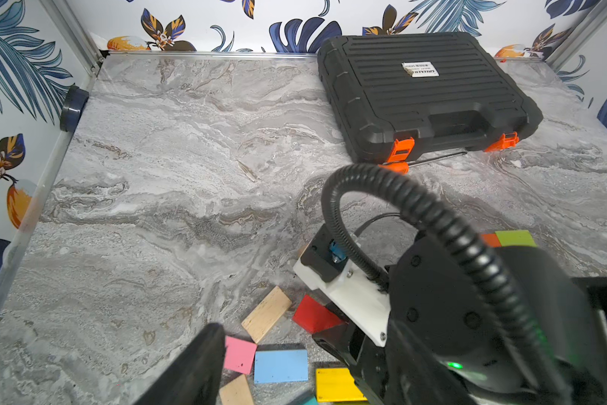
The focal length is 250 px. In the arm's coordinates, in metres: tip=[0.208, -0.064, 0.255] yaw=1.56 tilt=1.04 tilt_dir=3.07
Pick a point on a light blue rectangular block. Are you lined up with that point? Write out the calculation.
Light blue rectangular block: pixel (278, 365)
Going straight down, the gripper lands at: (283, 357)
Gap right in the picture ≈ -0.006 m
Gap up in the picture ≈ -0.007 m
Picture right, in the arm's axes = (cos(yaw), sin(yaw)) = (cos(1.56), sin(1.56)) = (0.011, 1.000)
Picture up, in the arm's axes = (-sin(yaw), cos(yaw)) = (-1.000, 0.011)
Move = gap right × picture right + gap up × picture up = -0.006 × (0.011, 1.000) + (-0.007) × (-1.000, 0.011) = (0.007, -0.006) m
Target = tip + move = (0.208, -0.064) + (0.007, -0.006) = (0.215, -0.070) m
Length of the move = √(0.007² + (-0.006)²) = 0.009 m
Lined up (within 0.02 m)? 0.009 < 0.02, so yes
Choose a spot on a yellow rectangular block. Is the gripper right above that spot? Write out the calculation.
Yellow rectangular block: pixel (335, 386)
Going straight down, the gripper lands at: (283, 357)
Gap right in the picture ≈ 0.060 m
Gap up in the picture ≈ -0.025 m
Picture right, in the arm's axes = (cos(yaw), sin(yaw)) = (cos(1.56), sin(1.56)) = (0.011, 1.000)
Picture up, in the arm's axes = (-sin(yaw), cos(yaw)) = (-1.000, 0.011)
Move = gap right × picture right + gap up × picture up = 0.060 × (0.011, 1.000) + (-0.025) × (-1.000, 0.011) = (0.026, 0.060) m
Target = tip + move = (0.208, -0.064) + (0.026, 0.060) = (0.234, -0.004) m
Length of the move = √(0.026² + 0.060²) = 0.065 m
Lined up (within 0.02 m)? 0.065 ≥ 0.02, so no
